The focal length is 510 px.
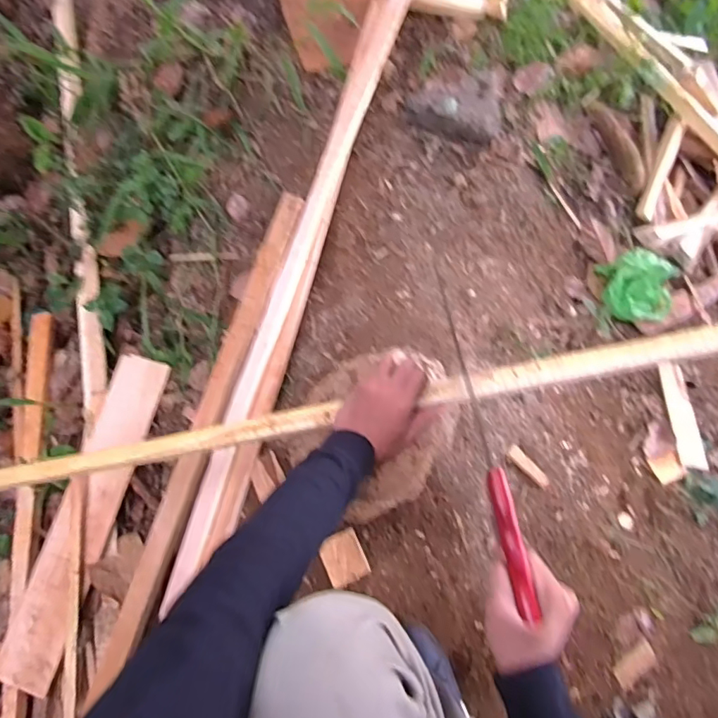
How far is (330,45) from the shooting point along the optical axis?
95.8 cm

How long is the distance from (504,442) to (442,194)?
1.515 feet

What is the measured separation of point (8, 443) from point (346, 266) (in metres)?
0.812

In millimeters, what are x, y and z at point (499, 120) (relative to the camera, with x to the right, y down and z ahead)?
(263, -447, 934)

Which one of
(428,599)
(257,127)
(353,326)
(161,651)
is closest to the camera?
(161,651)

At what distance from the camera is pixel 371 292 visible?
882mm

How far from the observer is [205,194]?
95.4cm

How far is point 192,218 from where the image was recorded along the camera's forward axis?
959 millimetres

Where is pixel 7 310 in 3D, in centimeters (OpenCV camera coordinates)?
(-82.1, -11.6, 123.3)

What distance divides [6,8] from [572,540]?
1.903 meters

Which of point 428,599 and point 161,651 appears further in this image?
point 428,599

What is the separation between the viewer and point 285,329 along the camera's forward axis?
0.845 metres

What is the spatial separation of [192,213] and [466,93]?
55.2cm

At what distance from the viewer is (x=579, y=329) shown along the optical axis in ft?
3.140

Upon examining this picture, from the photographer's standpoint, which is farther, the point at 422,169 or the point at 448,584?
the point at 422,169

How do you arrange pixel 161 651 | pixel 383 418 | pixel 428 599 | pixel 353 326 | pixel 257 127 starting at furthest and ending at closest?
1. pixel 257 127
2. pixel 353 326
3. pixel 428 599
4. pixel 383 418
5. pixel 161 651

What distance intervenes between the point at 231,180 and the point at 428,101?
387 millimetres

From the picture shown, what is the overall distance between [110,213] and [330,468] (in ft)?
2.372

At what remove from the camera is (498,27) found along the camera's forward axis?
103.1 cm

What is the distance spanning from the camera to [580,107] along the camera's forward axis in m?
1.084

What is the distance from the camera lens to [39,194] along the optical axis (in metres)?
1.217

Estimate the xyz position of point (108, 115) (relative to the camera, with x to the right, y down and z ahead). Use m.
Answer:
(-0.477, -0.466, 0.983)

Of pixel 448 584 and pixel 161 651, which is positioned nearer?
pixel 161 651
